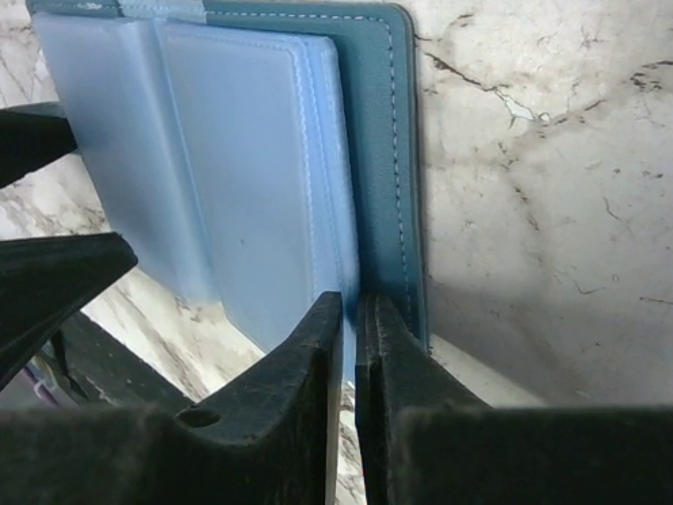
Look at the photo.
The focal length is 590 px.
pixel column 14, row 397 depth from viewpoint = 0.578 m
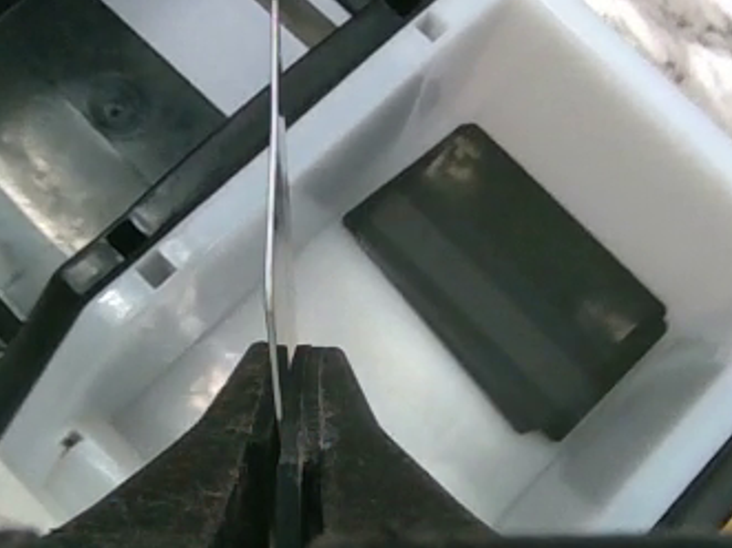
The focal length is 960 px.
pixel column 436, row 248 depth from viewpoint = 0.295 m
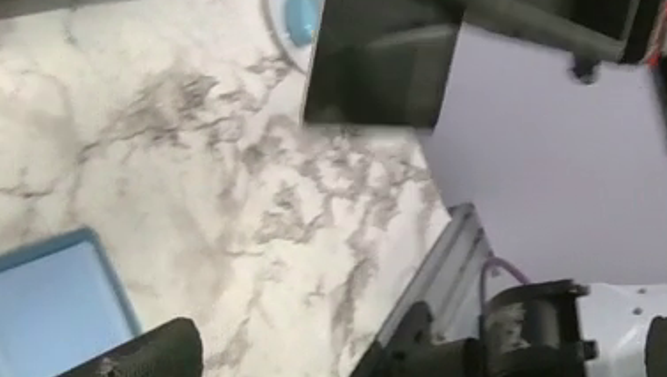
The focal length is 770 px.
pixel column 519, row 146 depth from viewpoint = 0.773 m
